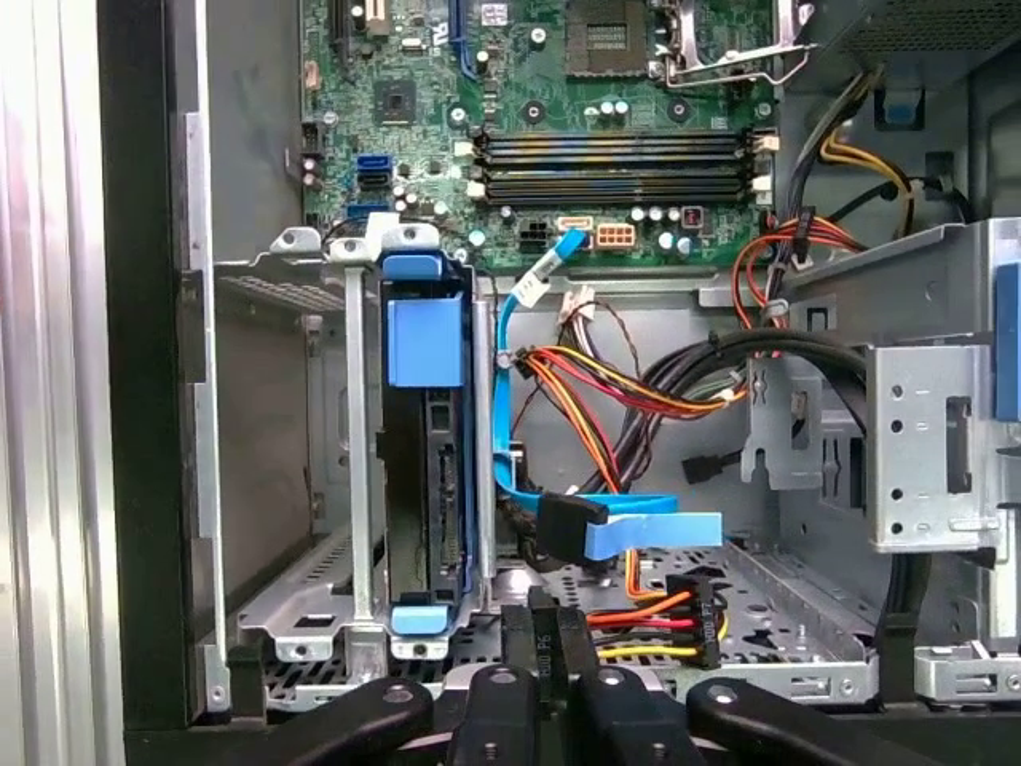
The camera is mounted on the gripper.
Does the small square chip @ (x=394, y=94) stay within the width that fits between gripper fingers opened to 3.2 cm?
yes
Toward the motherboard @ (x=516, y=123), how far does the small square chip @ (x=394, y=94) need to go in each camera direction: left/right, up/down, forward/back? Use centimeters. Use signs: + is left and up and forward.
[-6.3, -1.4, +0.2]
